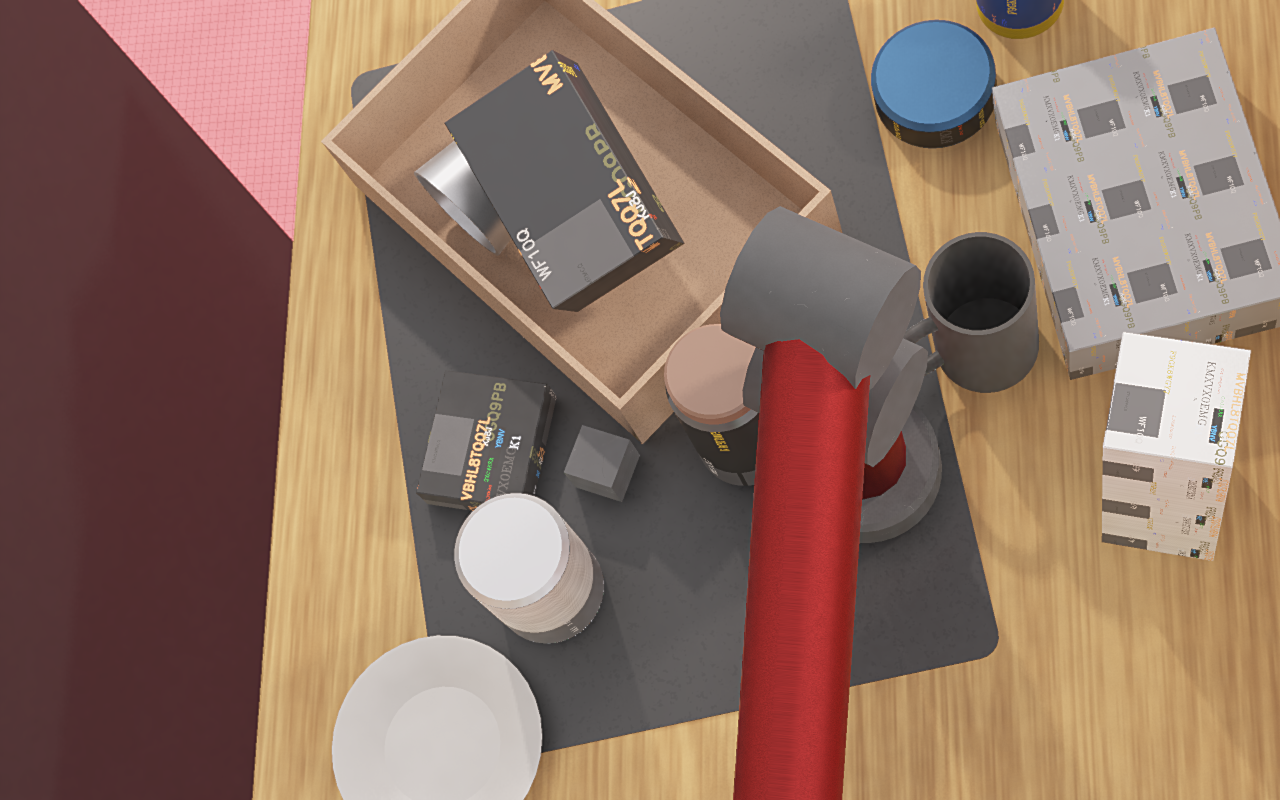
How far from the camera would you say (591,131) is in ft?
4.580

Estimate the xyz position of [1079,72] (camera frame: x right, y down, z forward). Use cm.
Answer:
(29.1, -21.7, 142.8)

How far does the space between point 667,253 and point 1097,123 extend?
11.61 inches

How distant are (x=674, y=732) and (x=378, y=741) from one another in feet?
0.649

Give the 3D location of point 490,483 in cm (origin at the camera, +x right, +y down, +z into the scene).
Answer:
(-10.0, 5.6, 144.4)

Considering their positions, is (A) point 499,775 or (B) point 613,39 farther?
(B) point 613,39

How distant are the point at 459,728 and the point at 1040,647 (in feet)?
1.251

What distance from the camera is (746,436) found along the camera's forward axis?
134.2 cm

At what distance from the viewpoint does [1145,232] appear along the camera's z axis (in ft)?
4.538

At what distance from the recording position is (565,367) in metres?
1.448

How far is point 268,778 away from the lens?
1441 millimetres

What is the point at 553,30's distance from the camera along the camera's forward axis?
1.576 metres

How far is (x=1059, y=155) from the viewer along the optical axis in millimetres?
1412

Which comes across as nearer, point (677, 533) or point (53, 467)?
point (677, 533)

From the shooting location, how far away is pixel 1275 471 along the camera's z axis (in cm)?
137.4

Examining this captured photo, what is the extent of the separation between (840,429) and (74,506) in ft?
2.505

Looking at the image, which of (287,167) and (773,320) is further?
(287,167)
